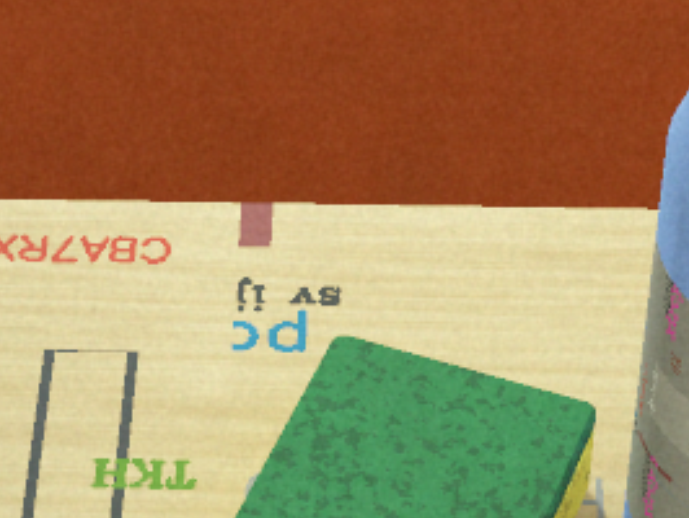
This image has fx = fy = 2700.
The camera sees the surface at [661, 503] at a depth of 554 mm.
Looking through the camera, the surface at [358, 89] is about 1106 mm away.
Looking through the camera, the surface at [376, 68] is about 1099 mm away.
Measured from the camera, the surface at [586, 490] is 628 mm away.
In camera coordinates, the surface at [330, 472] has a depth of 598 mm.
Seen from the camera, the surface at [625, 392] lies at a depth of 654 mm.
